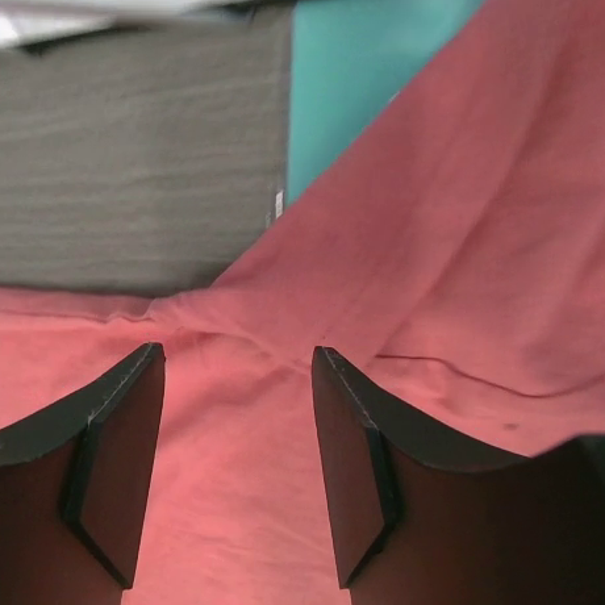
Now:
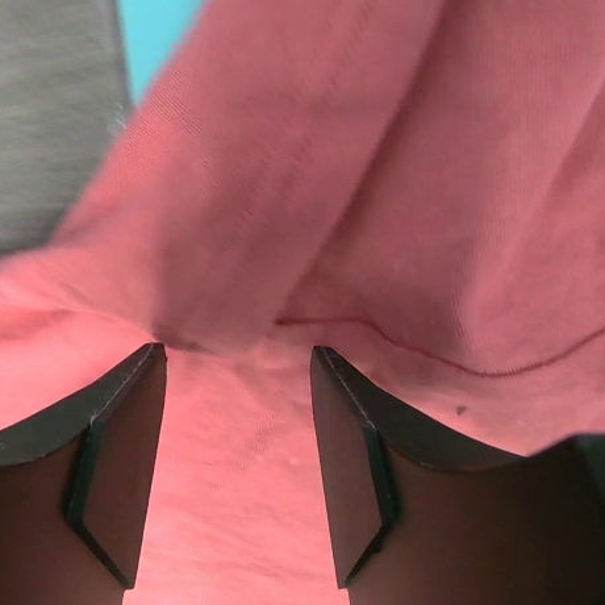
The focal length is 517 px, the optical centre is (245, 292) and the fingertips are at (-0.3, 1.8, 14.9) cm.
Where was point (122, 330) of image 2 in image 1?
[254, 354]
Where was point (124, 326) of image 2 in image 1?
[258, 350]
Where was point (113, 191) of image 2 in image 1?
[272, 251]
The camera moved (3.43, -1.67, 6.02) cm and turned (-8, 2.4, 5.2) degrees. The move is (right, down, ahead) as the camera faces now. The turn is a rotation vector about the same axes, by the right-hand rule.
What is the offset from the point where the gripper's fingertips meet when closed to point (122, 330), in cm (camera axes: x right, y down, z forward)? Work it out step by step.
Same point in image 1: (254, 354)
Lens distortion: small
With the camera's turn undone = (254, 354) rotated by (8, -2.4, -5.2) degrees = (235, 282)
Disparity in x = 235 − 122 = 113 px
Pixels from centre = 235 − 245 = -10 px
Depth = (focal length × move right − pixels from centre × move ahead) / disparity = (517 × 3.43 − (-10) × 6.02) / 113 = (1773.31 − (-60.2)) / 113 = 1833.51 / 113 = 16.2 cm
Right of the camera = (x − centre x) × depth / focal length = (122 − 245) × 16.2 / 517 = -3.9 cm
Down from the camera = (y − centre y) × depth / focal length = (330 − 292) × 16.2 / 517 = 1.2 cm
From the fingertips = (right, down, depth) − fingertips = (-3.9, 1.2, 16.2) − (-0.3, 1.8, 14.9) = (-3.6, -0.6, 1.3) cm
If I closed now, would that point be between the fingertips? maybe
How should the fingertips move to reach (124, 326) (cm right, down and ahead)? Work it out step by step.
Same point in image 1: (258, 350)
Lens distortion: small
With the camera's turn undone = (258, 350) rotated by (8, -2.4, -5.2) degrees = (238, 277)
Disparity in x = 238 − 124 = 114 px
Pixels from centre = 238 − 245 = -7 px
Depth = (focal length × move right − pixels from centre × move ahead) / disparity = (517 × 3.43 − (-7) × 6.02) / 114 = (1773.31 − (-42.14)) / 114 = 1815.45 / 114 = 15.9 cm
Right of the camera = (x − centre x) × depth / focal length = (124 − 245) × 15.9 / 517 = -3.7 cm
Down from the camera = (y − centre y) × depth / focal length = (326 − 292) × 15.9 / 517 = 1.0 cm
From the fingertips = (right, down, depth) − fingertips = (-3.7, 1.0, 15.9) − (-0.3, 1.8, 14.9) = (-3.4, -0.8, 1.0) cm
If I closed now, would that point be between the fingertips? maybe
